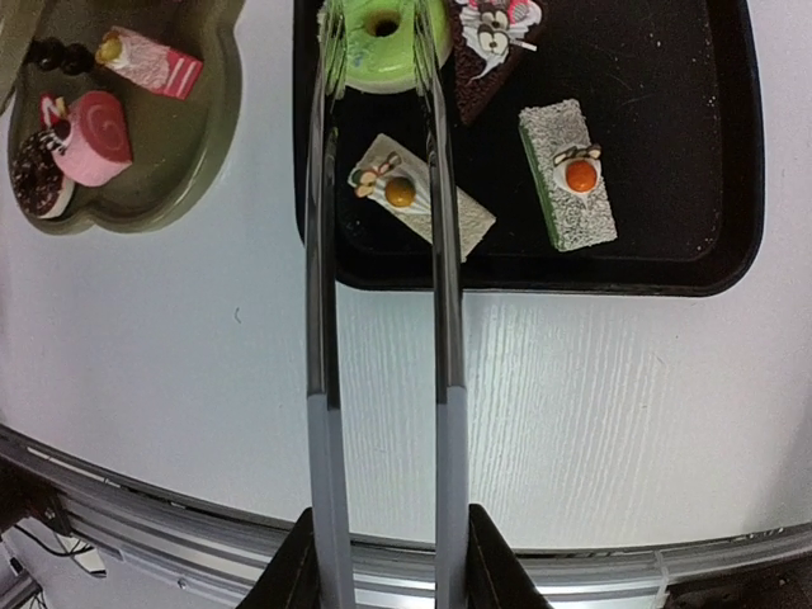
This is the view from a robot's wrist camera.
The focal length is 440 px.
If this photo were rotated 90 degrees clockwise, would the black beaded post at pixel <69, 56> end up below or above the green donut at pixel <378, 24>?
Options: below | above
above
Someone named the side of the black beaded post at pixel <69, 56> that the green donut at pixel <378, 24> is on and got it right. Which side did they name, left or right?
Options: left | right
right
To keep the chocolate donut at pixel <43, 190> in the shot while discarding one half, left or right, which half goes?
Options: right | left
right
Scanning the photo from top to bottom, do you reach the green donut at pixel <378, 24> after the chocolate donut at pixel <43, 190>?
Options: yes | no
no
